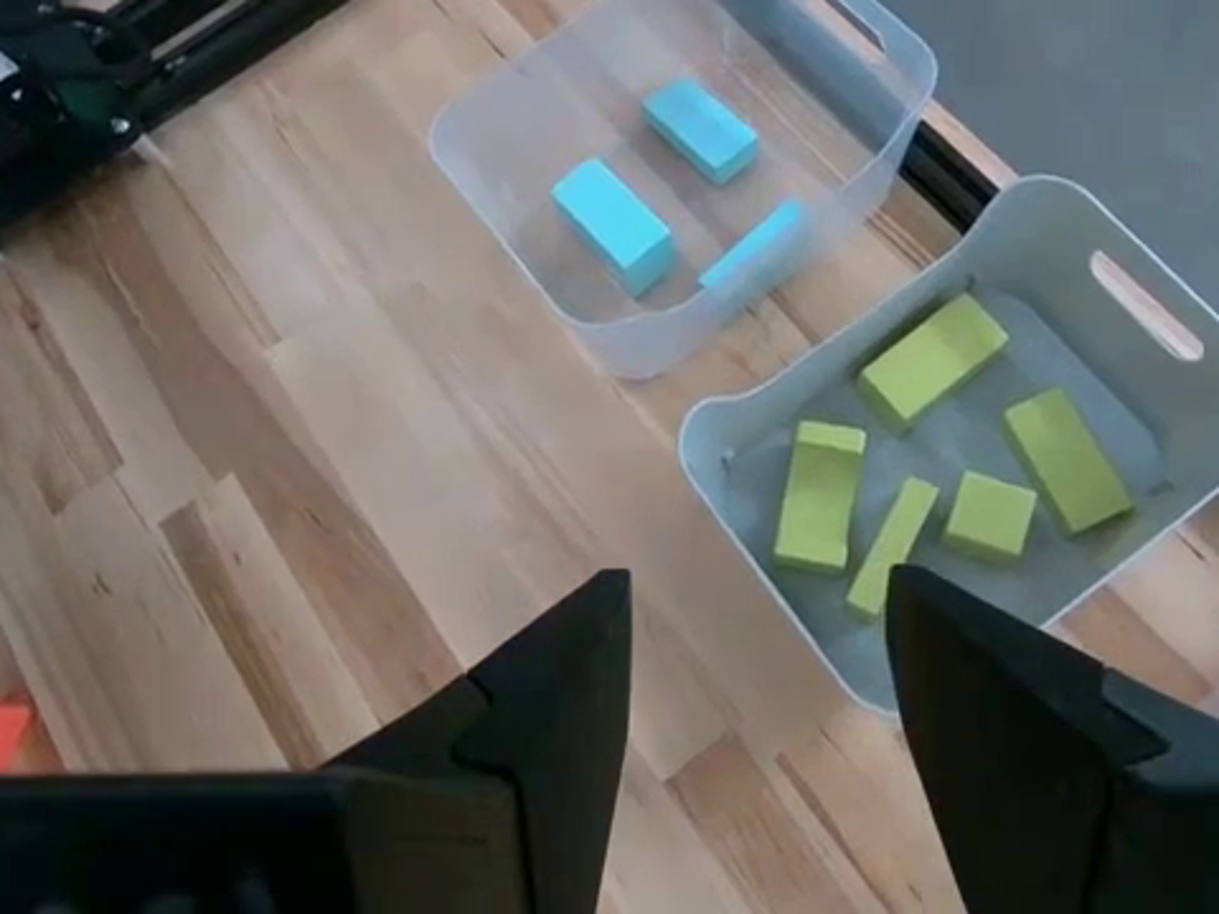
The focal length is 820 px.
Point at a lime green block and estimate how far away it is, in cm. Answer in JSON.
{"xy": [948, 346], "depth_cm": 36.4}
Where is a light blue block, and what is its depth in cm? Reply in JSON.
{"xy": [707, 130], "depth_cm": 42.1}
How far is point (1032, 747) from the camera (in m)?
0.069
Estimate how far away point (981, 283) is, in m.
0.385
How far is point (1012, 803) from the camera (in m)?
0.072
